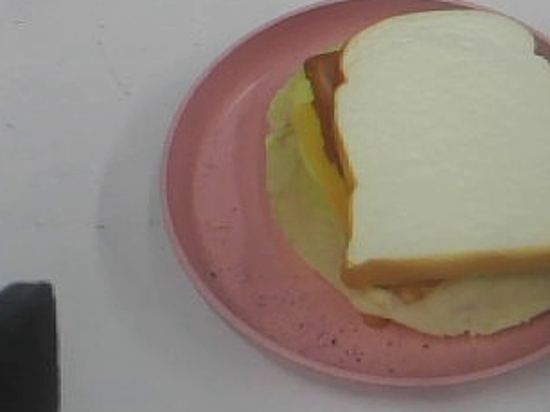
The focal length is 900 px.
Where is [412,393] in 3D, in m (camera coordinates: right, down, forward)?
(0.056, 0.075, 0.370)

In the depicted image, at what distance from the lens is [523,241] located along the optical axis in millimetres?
349

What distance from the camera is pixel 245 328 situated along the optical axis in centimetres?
37.2

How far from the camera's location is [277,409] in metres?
0.37

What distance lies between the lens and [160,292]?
404 millimetres

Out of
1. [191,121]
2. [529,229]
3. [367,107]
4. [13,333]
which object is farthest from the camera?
[191,121]

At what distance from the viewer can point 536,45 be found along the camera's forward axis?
430 mm

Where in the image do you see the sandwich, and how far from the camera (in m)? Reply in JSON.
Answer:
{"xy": [462, 164], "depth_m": 0.367}

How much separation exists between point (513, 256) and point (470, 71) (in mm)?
91

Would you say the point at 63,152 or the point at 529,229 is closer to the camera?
the point at 529,229

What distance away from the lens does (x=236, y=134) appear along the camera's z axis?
0.44m

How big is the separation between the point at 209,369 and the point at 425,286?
9.6cm

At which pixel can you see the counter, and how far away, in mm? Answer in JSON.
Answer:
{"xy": [15, 126], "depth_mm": 464}

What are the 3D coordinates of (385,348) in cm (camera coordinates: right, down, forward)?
(4.6, 5.8, 37.7)

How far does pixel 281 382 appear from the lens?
1.237ft

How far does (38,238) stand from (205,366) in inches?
4.10

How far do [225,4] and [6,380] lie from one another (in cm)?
41.9

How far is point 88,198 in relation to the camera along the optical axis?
0.43 m

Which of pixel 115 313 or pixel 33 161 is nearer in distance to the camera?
pixel 115 313
